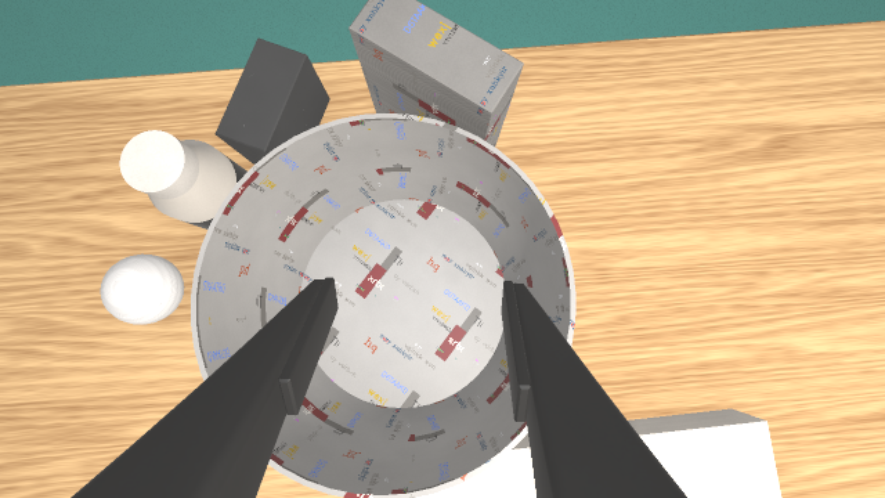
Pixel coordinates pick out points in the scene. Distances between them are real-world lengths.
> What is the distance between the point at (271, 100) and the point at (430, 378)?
19.2cm
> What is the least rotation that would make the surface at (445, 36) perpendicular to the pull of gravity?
0 deg
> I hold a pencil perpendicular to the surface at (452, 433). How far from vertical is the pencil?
84 deg
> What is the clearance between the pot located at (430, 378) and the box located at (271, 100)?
3.0cm
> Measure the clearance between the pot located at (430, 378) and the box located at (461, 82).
0.9cm
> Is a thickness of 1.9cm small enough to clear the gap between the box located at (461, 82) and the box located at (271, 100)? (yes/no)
yes
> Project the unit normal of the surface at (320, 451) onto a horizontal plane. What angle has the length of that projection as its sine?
88 deg
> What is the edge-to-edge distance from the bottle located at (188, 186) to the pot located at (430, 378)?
2.4cm
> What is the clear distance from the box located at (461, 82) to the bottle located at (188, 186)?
8.6cm
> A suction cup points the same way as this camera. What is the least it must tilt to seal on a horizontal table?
7 deg
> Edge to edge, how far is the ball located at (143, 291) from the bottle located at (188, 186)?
3.0cm
